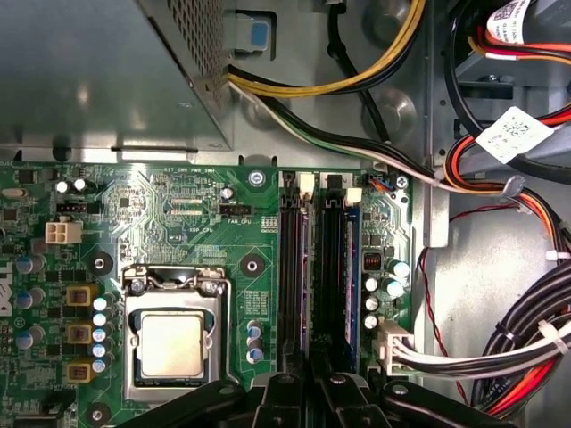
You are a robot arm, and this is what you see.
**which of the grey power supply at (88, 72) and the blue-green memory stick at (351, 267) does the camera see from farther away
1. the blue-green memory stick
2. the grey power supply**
1

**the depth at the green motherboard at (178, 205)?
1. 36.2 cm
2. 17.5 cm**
2

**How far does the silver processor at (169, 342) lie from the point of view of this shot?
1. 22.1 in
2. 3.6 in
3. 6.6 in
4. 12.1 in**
3

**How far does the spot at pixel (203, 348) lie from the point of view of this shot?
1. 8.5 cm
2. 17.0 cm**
2

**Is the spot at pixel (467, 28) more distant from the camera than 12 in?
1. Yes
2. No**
2

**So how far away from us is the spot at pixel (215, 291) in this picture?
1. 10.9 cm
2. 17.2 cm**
2

